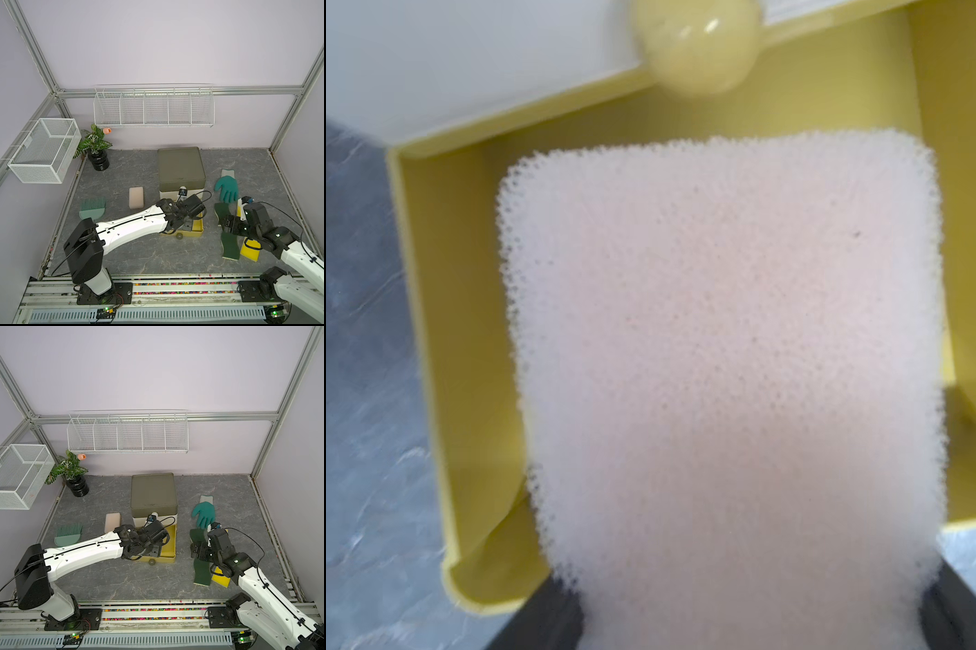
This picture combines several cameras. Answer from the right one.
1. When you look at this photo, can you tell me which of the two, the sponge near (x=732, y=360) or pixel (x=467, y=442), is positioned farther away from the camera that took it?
pixel (x=467, y=442)
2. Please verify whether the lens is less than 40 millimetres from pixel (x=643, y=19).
nope
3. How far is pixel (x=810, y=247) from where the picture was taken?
6.5 centimetres
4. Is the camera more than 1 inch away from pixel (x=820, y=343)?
yep
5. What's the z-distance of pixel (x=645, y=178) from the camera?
7.0 centimetres
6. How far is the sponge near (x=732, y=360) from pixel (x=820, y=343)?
1.3 centimetres
